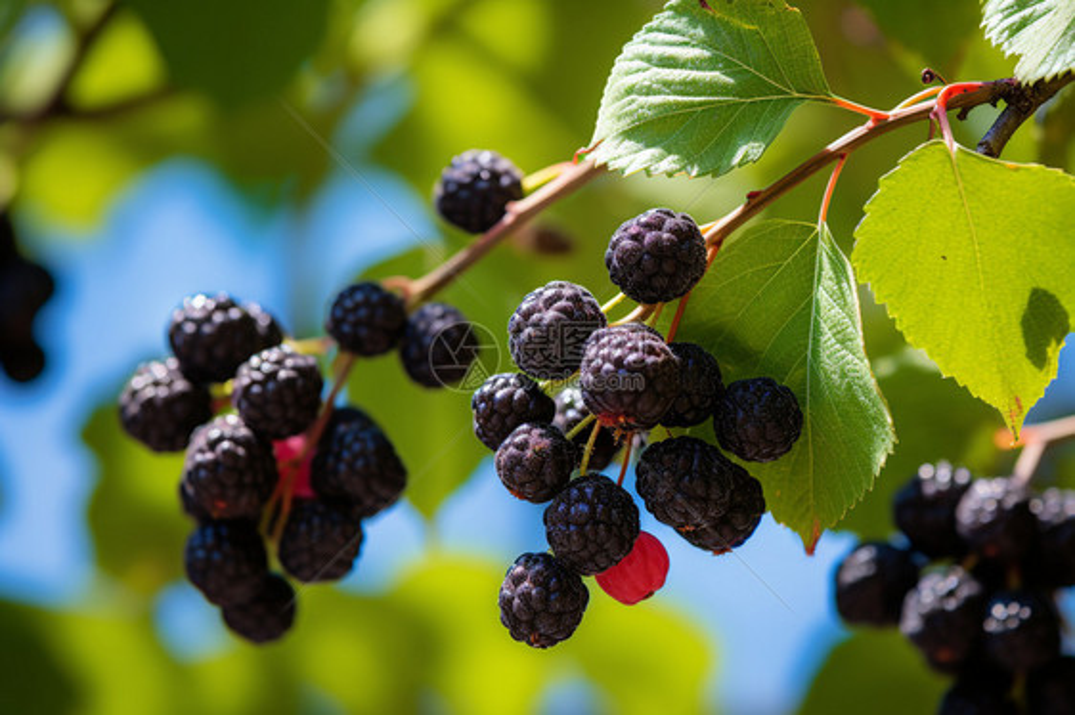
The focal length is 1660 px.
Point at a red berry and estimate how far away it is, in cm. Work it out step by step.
Position in the image: (637, 572)
Edges: (613, 597), (662, 545)
Size in pixels = √((662 − 613)² + (597 − 545)²) = 71 px
Real size ≈ 1.0 cm
Depth = focal length × real size / size in pixels = 1660 × 1.0 / 71 = 23.4 cm
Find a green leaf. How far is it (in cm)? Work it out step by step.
Position in the image: (802, 352)
Edges: (756, 226), (844, 513)
Size in pixels = √((844 − 756)² + (513 − 226)²) = 300 px
Real size ≈ 4.3 cm
Depth = focal length × real size / size in pixels = 1660 × 4.3 / 300 = 23.8 cm
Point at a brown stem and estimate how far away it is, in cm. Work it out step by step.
Position in the image: (502, 230)
Edges: (408, 301), (593, 163)
Size in pixels = √((593 − 408)² + (301 − 163)²) = 231 px
Real size ≈ 4.0 cm
Depth = focal length × real size / size in pixels = 1660 × 4.0 / 231 = 28.7 cm
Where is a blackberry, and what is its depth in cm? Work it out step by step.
Position in the image: (358, 463)
Edges: (331, 417), (383, 507)
Size in pixels = √((383 − 331)² + (507 − 417)²) = 104 px
Real size ≈ 1.8 cm
Depth = focal length × real size / size in pixels = 1660 × 1.8 / 104 = 28.7 cm
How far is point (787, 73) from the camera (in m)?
0.242
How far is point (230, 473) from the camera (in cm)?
28.0
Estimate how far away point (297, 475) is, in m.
0.299
